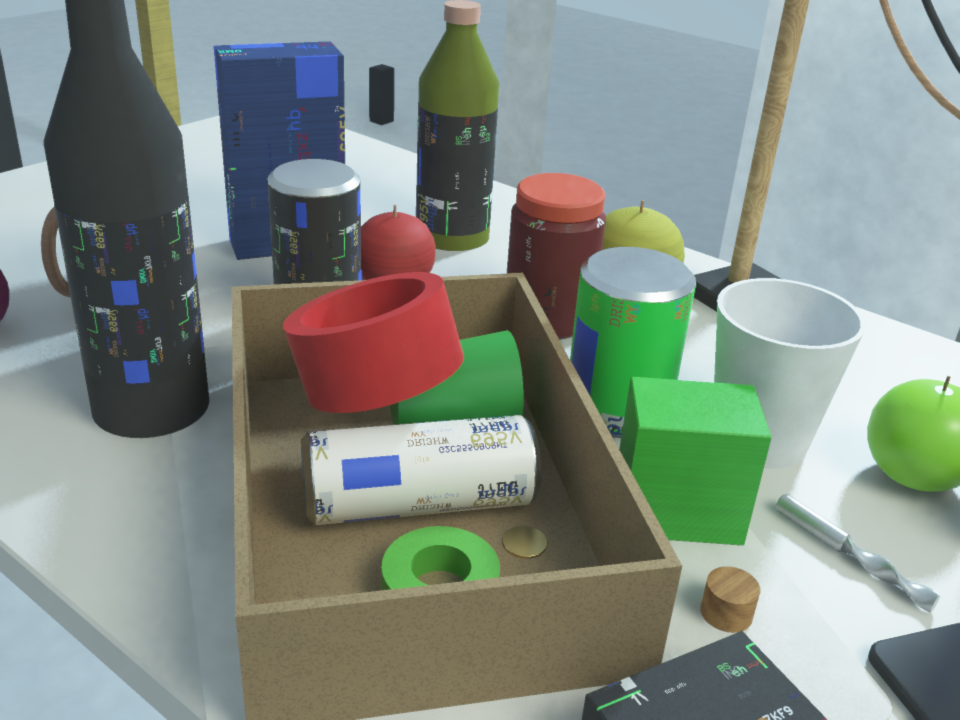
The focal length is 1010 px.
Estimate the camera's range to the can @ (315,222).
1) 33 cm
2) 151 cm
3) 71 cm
3
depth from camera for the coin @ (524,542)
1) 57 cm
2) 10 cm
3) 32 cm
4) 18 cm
1
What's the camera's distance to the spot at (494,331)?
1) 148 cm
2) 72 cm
2
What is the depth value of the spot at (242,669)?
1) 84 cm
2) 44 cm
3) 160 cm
2
